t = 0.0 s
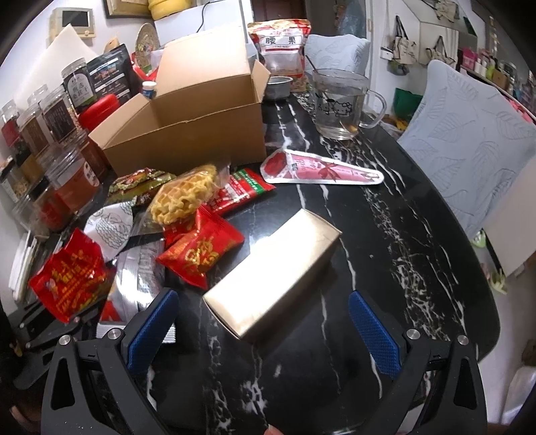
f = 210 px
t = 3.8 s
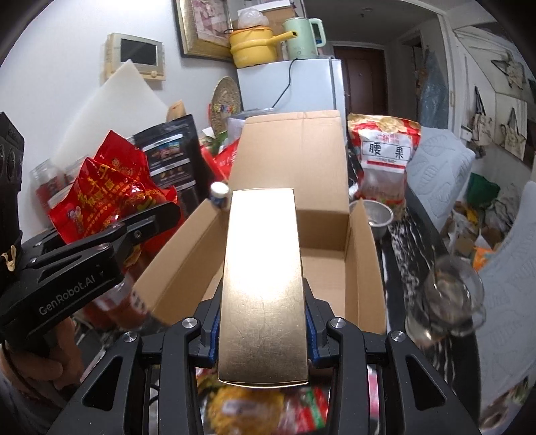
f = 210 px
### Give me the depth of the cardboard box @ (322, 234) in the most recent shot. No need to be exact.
Close to 36 centimetres.

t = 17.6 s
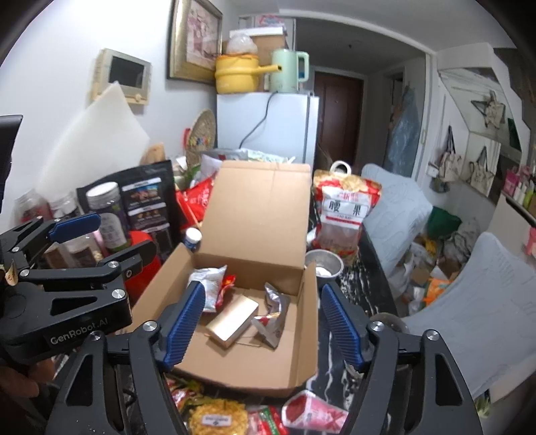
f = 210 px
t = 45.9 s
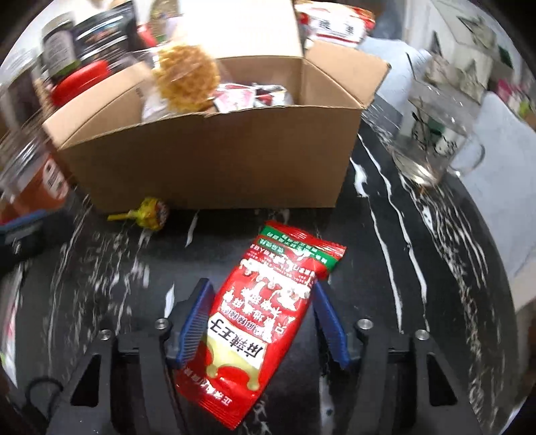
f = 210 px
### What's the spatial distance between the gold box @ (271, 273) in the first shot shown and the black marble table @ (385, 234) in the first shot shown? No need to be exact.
That's roughly 14 centimetres.

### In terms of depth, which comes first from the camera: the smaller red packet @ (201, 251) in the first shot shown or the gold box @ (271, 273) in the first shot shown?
The gold box is the nearer one.

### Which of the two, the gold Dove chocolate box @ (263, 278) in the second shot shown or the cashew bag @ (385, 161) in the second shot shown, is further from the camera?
The cashew bag, it's more distant.

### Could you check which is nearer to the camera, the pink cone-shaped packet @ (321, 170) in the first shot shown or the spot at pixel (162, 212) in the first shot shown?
Going with the spot at pixel (162, 212) in the first shot shown.

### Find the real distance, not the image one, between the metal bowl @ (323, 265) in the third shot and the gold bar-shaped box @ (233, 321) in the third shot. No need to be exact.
It comes to 28 centimetres.

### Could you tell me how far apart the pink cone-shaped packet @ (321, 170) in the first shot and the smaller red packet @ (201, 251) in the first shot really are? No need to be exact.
roughly 17 centimetres

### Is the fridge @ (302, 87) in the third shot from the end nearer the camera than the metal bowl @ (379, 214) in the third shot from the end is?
no

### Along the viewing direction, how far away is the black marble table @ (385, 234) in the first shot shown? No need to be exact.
Roughly 19 centimetres from the viewpoint.

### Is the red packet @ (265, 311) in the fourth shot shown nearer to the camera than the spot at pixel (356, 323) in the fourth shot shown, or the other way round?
The spot at pixel (356, 323) in the fourth shot shown is the nearer one.

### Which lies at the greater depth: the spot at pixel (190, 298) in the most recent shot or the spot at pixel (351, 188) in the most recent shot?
The spot at pixel (351, 188) in the most recent shot is further away.

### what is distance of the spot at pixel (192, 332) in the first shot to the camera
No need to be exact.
I'd estimate 15 centimetres.

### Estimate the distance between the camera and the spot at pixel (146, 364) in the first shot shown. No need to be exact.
Looks like 6 centimetres.

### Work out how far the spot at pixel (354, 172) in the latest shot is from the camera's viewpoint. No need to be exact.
About 20 centimetres.

